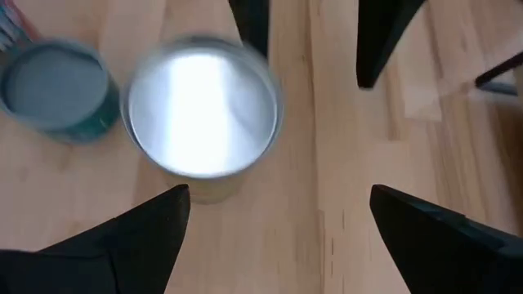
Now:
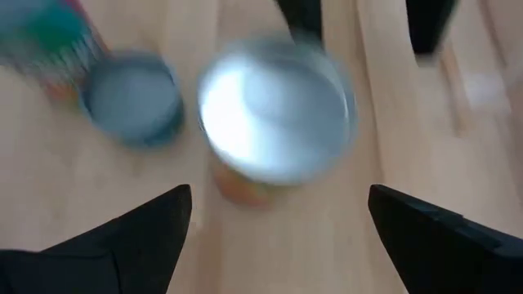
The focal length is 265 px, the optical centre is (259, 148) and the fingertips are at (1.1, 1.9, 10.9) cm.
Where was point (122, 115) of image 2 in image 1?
[44, 107]
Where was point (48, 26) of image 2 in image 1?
out of view
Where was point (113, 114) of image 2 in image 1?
[36, 106]
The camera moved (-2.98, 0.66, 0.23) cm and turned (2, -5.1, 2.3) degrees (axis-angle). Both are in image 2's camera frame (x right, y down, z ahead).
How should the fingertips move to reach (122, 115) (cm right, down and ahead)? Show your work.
Same point in image 1: (44, 107)
Lens distortion: small
With the camera's turn undone = (44, 107) rotated by (-2, 5.1, -2.3) degrees = (80, 126)
Disparity in x = 80 − 122 = -42 px
Pixels from centre = 80 − 259 = -179 px
Depth = (focal length × move right − pixels from centre × move ahead) ÷ disparity = (265 × (-2.98) − (-179) × 0.23) ÷ (-42) = (-789.7 − (-41.17)) ÷ (-42) = -748.53 ÷ (-42) = 17.8 cm
Right of the camera = (x − centre x) × depth ÷ focal length = (122 − 259) × 17.8 ÷ 265 = -9.2 cm
Down from the camera = (y − centre y) × depth ÷ focal length = (115 − 148) × 17.8 ÷ 265 = -2.2 cm
From the fingertips = (right, down, depth) − fingertips = (-9.2, -2.2, 17.8) − (1.1, 1.9, 10.9) = (-10.3, -4.1, 6.9) cm
Between the fingers? no
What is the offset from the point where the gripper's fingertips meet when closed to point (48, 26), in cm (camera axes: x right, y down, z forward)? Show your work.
Same point in image 1: out of view, so can't triangulate
Depth by eye ≈ 14.8 cm
Right of the camera ≈ -12.0 cm
Down from the camera ≈ -6.9 cm
From the fingertips = (right, down, depth) − fingertips = (-12.0, -6.9, 14.8) − (1.1, 1.9, 10.9) = (-13.1, -8.8, 3.9) cm
Between the fingers? no
